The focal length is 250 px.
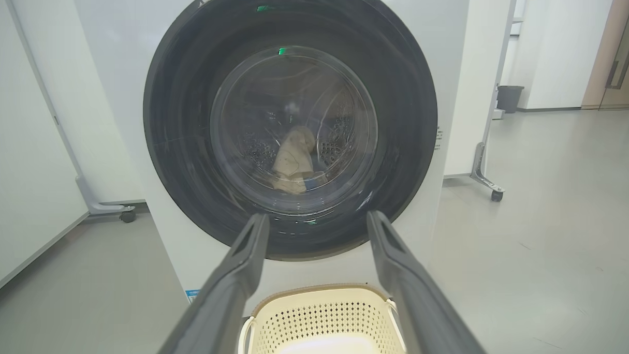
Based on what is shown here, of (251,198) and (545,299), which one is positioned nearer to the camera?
(251,198)

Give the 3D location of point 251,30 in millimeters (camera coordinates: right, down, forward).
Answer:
(-88, -206, 361)

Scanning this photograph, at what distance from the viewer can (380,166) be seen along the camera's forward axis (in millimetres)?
465

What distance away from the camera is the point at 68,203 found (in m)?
0.883

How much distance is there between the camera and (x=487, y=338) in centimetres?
58.5

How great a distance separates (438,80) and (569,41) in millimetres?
2872

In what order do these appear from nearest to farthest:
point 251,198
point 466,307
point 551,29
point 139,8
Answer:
1. point 139,8
2. point 251,198
3. point 466,307
4. point 551,29

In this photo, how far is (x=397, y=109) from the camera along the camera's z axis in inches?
16.61

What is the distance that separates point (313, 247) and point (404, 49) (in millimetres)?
359

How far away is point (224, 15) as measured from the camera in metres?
0.337

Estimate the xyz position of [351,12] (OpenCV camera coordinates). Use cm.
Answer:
(5.1, -22.3, 34.9)

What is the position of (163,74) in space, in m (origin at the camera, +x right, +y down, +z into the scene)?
(-0.214, -0.145, 0.359)

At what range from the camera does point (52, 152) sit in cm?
82.5

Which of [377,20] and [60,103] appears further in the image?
[60,103]

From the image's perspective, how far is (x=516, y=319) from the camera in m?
0.649

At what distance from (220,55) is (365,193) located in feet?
1.077

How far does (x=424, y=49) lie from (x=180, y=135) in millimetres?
398

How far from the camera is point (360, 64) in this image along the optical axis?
40.2 centimetres

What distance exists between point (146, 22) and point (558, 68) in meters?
3.189

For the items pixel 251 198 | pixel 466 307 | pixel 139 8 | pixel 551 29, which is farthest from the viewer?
pixel 551 29

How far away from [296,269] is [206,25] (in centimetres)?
45.9

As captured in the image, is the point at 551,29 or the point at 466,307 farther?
the point at 551,29

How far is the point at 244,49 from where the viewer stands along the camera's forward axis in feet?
1.243
